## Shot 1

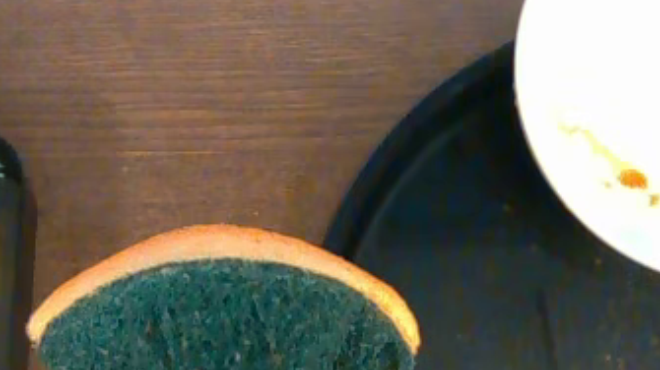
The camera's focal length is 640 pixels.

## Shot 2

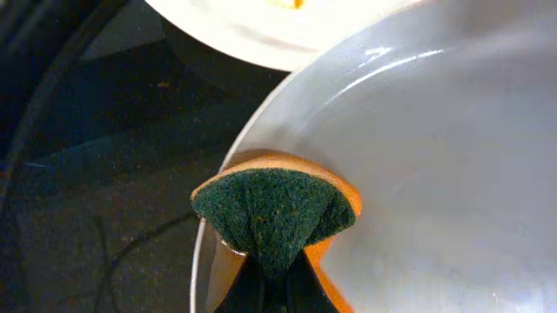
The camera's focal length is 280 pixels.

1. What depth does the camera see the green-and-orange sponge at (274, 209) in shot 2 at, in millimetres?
The green-and-orange sponge at (274, 209) in shot 2 has a depth from the camera of 80 millimetres.
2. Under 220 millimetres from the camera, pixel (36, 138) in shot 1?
Nope
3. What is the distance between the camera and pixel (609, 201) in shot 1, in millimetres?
From the lens, pixel (609, 201) in shot 1 is about 310 millimetres away.
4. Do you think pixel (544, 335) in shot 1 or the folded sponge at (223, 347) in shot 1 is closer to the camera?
Looking at pixel (544, 335) in shot 1 and the folded sponge at (223, 347) in shot 1, the camera sits closer to the folded sponge at (223, 347) in shot 1.
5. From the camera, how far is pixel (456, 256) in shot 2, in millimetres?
The depth of pixel (456, 256) in shot 2 is 102 millimetres.
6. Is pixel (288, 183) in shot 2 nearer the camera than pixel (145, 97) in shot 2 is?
Yep
